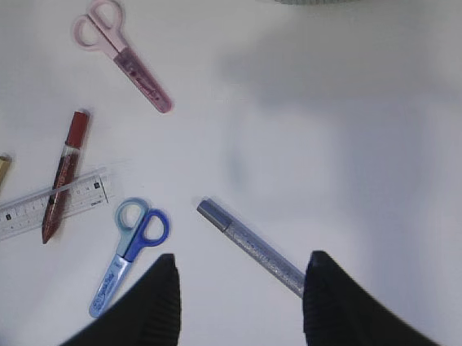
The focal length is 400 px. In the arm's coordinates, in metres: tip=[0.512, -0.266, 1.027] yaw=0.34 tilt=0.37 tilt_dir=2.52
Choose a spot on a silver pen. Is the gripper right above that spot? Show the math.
Silver pen: at (257, 248)
Going straight down, the gripper lands at: (292, 177)
Offset right in the image ≈ -0.029 m
Offset up in the image ≈ -0.062 m
Image right, in the arm's axes = (cos(yaw), sin(yaw)) = (cos(0.34), sin(0.34)) = (0.943, 0.333)
Image up, in the arm's axes = (-sin(yaw), cos(yaw)) = (-0.333, 0.943)
Move = offset right × image right + offset up × image up = -0.029 × (0.943, 0.333) + (-0.062) × (-0.333, 0.943) = (-0.007, -0.068) m
Target = tip + move = (0.512, -0.266) + (-0.007, -0.068) = (0.505, -0.334) m
Length of the move = √((-0.007)² + (-0.068)²) = 0.068 m
Lined up (within 0.02 m)? 0.068 ≥ 0.02, so no
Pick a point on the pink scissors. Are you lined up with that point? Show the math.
Pink scissors: at (110, 42)
Going straight down, the gripper lands at: (292, 177)
Offset right in the image ≈ -0.171 m
Offset up in the image ≈ 0.121 m
Image right, in the arm's axes = (cos(yaw), sin(yaw)) = (cos(0.34), sin(0.34)) = (0.943, 0.333)
Image up, in the arm's axes = (-sin(yaw), cos(yaw)) = (-0.333, 0.943)
Move = offset right × image right + offset up × image up = -0.171 × (0.943, 0.333) + 0.121 × (-0.333, 0.943) = (-0.202, 0.057) m
Target = tip + move = (0.512, -0.266) + (-0.202, 0.057) = (0.310, -0.209) m
Length of the move = √((-0.202)² + 0.057²) = 0.210 m
Lined up (within 0.02 m)? 0.210 ≥ 0.02, so no
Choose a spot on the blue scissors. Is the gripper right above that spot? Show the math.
Blue scissors: at (134, 240)
Going straight down, the gripper lands at: (292, 177)
Offset right in the image ≈ -0.147 m
Offset up in the image ≈ -0.062 m
Image right, in the arm's axes = (cos(yaw), sin(yaw)) = (cos(0.34), sin(0.34)) = (0.943, 0.333)
Image up, in the arm's axes = (-sin(yaw), cos(yaw)) = (-0.333, 0.943)
Move = offset right × image right + offset up × image up = -0.147 × (0.943, 0.333) + (-0.062) × (-0.333, 0.943) = (-0.118, -0.107) m
Target = tip + move = (0.512, -0.266) + (-0.118, -0.107) = (0.394, -0.373) m
Length of the move = √((-0.118)² + (-0.107)²) = 0.159 m
Lined up (within 0.02 m)? 0.159 ≥ 0.02, so no
